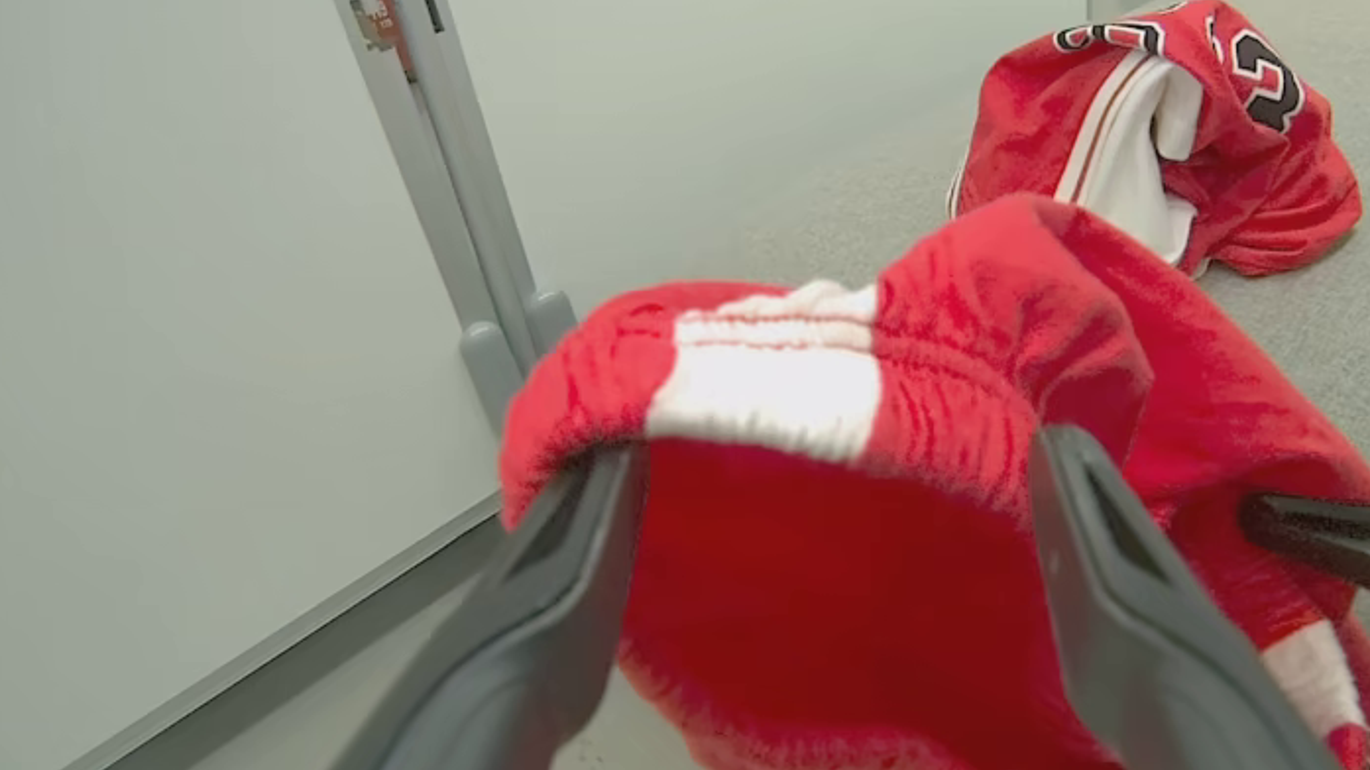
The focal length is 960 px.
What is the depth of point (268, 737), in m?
0.767
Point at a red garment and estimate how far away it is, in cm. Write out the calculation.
Location: (1152, 124)
Edge pixels: (985, 81), (1352, 174)
Span in the image = √((1352 − 985)² + (174 − 81)²) = 379 px
Physical span ≈ 18.7 cm
Depth = focal length × physical span ÷ span in the image = 960 × 18.7 ÷ 379 = 47.4 cm
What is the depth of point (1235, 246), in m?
0.464
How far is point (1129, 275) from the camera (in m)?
0.161
